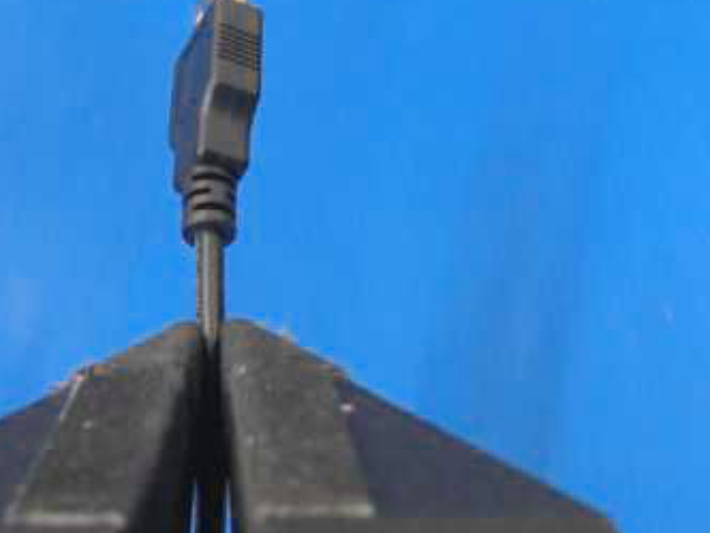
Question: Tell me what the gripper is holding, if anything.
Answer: The gripper is holding a dark cable with a connector on its end.

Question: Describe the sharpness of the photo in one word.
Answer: Blurry

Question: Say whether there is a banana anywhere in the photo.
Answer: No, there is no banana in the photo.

Question: does the camera sit more than 20 in from the spot at (99, 296)
Return JSON.
Answer: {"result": false}

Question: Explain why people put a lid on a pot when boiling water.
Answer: A lid traps heat and steam, so the water boils faster.

